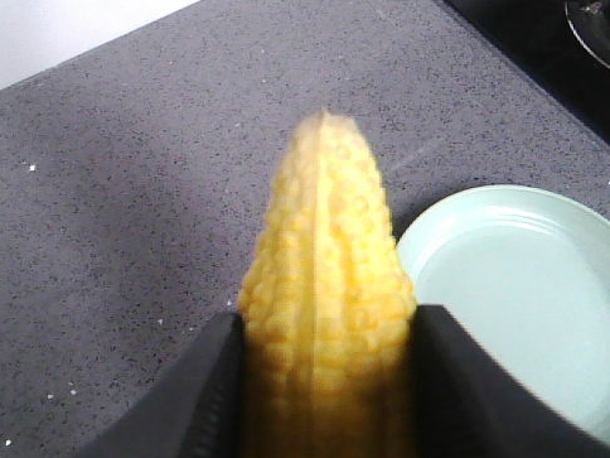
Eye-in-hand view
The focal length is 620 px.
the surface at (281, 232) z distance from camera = 10.8 centimetres
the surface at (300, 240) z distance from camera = 10.6 centimetres
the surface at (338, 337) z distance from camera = 10.2 centimetres
